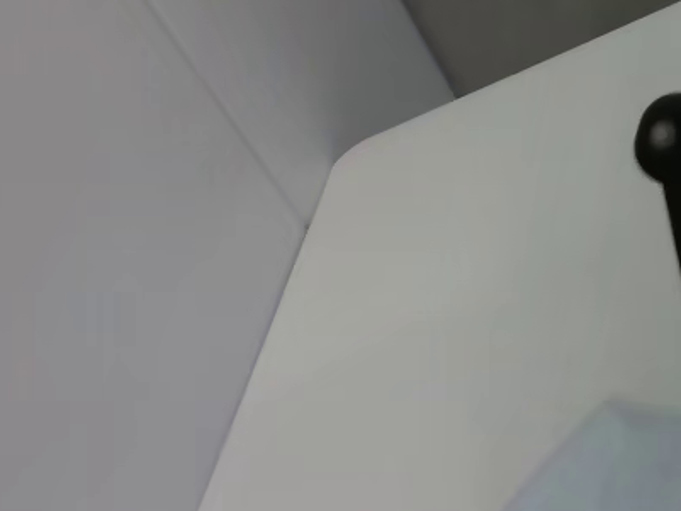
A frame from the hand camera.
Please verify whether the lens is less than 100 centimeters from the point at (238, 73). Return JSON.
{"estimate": true}
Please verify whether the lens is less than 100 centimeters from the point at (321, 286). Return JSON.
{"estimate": true}
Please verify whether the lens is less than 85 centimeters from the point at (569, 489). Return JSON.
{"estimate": true}
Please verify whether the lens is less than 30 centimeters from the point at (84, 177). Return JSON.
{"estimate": false}
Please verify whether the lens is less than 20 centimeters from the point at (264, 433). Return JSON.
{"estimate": false}
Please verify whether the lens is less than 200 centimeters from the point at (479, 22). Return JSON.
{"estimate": true}
